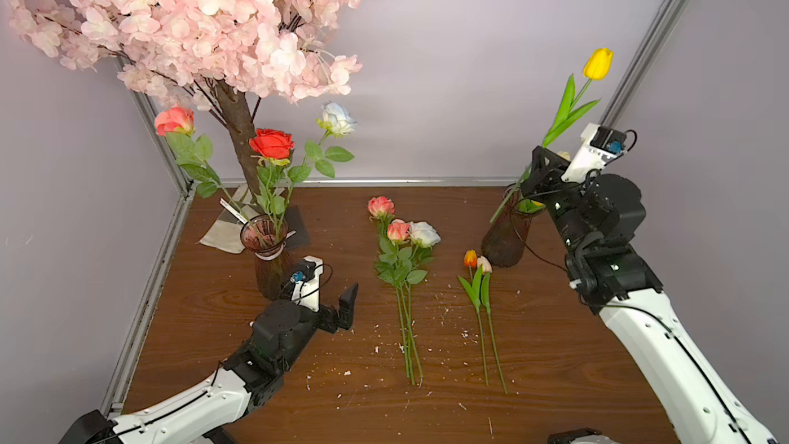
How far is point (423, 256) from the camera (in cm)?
105.1
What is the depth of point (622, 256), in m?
0.532
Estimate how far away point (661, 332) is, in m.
0.461
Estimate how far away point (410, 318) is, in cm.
94.0
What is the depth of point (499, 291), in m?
1.003
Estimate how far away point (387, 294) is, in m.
0.997
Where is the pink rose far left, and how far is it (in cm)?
(384, 268), 102.5 cm
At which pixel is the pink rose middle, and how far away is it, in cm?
(398, 231), 105.5 cm
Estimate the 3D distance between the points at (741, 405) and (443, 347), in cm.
54.0
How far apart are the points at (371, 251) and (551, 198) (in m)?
0.544
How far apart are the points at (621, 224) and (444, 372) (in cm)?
51.2
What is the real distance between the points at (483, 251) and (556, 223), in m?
0.463
